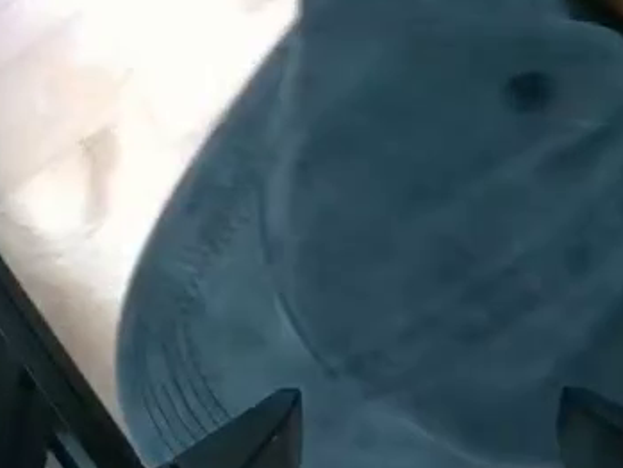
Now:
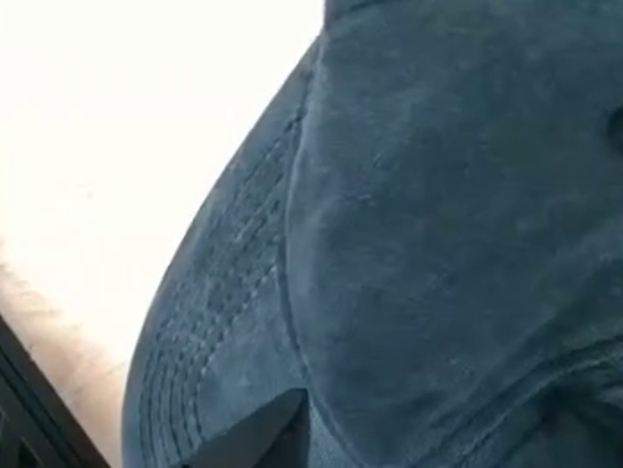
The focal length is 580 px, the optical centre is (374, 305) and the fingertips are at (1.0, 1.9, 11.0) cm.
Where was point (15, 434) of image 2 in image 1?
[17, 361]
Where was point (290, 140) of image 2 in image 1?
[269, 99]
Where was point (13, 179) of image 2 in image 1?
[18, 135]
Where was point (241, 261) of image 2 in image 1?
[226, 201]
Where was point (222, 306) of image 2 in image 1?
[209, 238]
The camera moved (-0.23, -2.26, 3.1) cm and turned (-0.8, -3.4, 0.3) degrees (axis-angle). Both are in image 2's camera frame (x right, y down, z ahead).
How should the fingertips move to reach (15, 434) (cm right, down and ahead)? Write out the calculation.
Match in image 1: (17, 361)
Lens distortion: small
Without the rotation = (17, 361) rotated by (0.8, 3.4, -0.3) degrees = (64, 353)
Parallax in y = 353 - 434 = -81 px
Pixels from centre = 353 - 305 = 48 px
Depth = (focal length * move down - pixels from centre * move ahead) / parallax = (580 * (-2.26) - 48 * 3.1) / (-81) = (-1310.8 - 148.8) / (-81) = -1459.6 / (-81) = 18.0 cm
Right of the camera: about -11.3 cm
Down from the camera: about 4.1 cm
Offset = (right, down, depth) - fingertips = (-11.3, 4.1, 18.0) - (1.0, 1.9, 11.0) = (-12.3, 2.2, 7.0) cm
If I closed now, would that point be between the fingertips? no
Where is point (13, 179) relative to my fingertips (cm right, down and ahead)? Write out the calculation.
Match in image 1: (18, 135)
Lens distortion: small
Without the rotation = (18, 135) rotated by (0.8, 3.4, -0.3) degrees = (62, 134)
Parallax in x = 62 - 13 = 49 px
Pixels from centre = 62 - 374 = -312 px
Depth = (focal length * move right - pixels from centre * move ahead) / parallax = (580 * (-0.23) - (-312) * 3.1) / 49 = (-133.4 - (-967.2)) / 49 = 833.8 / 49 = 17.0 cm
Right of the camera = (x - centre x) * depth / focal length = (13 - 374) * 17.0 / 580 = -10.6 cm
Down from the camera = (y - centre y) * depth / focal length = (179 - 305) * 17.0 / 580 = -3.7 cm
Offset = (right, down, depth) - fingertips = (-10.6, -3.7, 17.0) - (1.0, 1.9, 11.0) = (-11.6, -5.6, 6.0) cm
If I closed now, would that point be between the fingertips? no
